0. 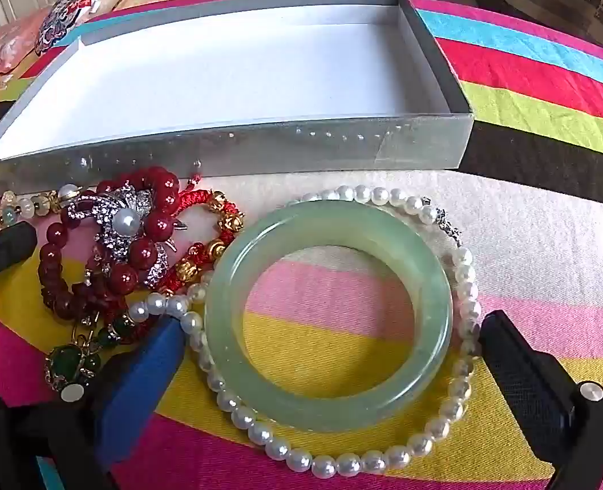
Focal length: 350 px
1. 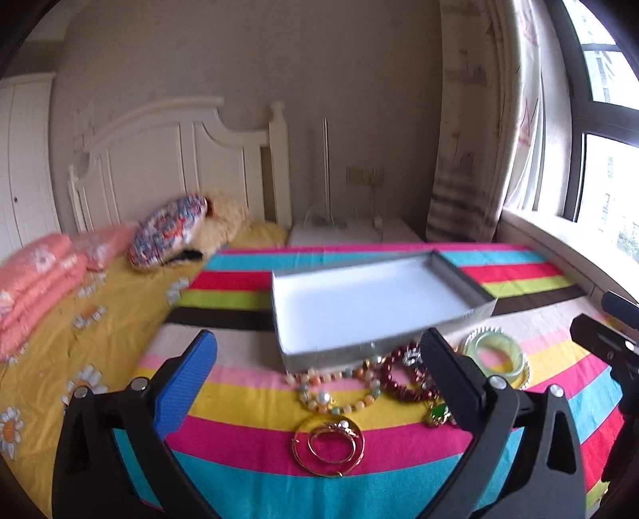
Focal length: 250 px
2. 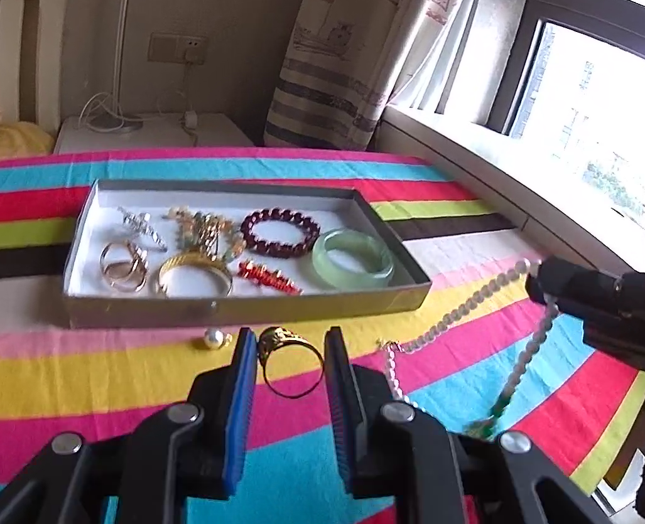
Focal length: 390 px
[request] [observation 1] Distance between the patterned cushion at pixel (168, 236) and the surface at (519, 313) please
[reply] ~929 millimetres.
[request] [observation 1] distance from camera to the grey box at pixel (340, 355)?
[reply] ~236 millimetres.
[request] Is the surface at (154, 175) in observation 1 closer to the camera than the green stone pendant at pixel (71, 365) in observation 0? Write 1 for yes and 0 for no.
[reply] 0
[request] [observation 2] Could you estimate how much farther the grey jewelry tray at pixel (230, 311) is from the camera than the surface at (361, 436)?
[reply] ~186 millimetres.
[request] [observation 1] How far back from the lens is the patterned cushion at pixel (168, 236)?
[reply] ~706 millimetres.
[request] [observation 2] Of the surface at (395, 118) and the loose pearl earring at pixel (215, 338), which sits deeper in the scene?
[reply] The surface at (395, 118).
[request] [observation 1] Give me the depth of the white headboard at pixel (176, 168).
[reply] ~1001 millimetres.
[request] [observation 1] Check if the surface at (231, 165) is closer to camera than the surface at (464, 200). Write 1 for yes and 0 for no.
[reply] 0
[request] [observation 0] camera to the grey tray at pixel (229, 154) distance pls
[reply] ~145 millimetres.
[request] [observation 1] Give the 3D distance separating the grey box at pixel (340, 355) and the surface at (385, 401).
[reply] ~66 millimetres.
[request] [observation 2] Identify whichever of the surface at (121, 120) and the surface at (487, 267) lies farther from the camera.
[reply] The surface at (121, 120).
